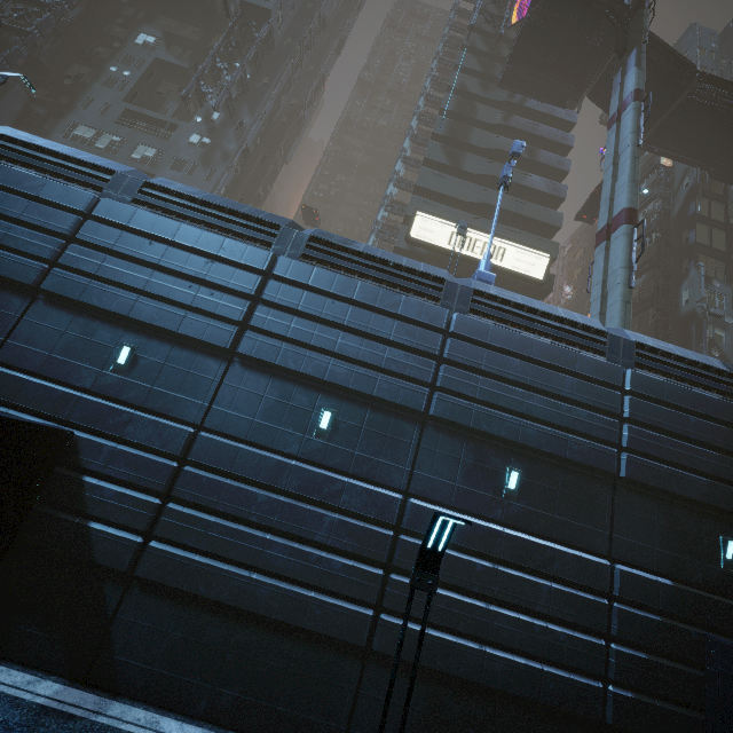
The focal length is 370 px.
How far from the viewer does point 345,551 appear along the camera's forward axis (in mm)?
9414

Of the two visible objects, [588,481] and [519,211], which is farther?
[519,211]

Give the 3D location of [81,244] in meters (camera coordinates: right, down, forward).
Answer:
(-8.85, -3.79, 11.39)

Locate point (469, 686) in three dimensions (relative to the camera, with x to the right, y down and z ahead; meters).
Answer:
(2.51, 7.83, 8.96)

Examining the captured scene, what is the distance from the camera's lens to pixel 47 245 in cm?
1107

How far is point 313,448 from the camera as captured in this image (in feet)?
33.8

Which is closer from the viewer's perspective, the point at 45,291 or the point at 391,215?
the point at 45,291

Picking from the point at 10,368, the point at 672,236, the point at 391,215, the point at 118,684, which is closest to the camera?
the point at 118,684

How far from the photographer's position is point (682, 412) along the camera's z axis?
11.8m

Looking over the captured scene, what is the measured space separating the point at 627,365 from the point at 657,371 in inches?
50.5

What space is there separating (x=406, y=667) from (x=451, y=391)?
7119 mm

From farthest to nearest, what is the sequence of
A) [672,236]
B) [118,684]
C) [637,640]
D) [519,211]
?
[672,236], [519,211], [637,640], [118,684]

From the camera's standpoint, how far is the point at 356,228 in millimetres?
59812

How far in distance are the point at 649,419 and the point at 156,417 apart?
1470 centimetres

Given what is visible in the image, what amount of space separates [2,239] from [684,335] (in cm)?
3820

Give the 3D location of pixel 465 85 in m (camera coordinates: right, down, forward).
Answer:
(8.82, -25.03, 32.62)

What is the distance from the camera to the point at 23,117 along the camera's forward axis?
29438 millimetres

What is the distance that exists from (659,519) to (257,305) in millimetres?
13742

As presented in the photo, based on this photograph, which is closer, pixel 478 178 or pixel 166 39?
pixel 478 178

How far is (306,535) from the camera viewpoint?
940cm

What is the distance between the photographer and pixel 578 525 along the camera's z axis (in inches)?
412

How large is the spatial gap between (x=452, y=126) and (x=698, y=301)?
924 inches

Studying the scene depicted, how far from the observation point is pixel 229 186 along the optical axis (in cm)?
3194
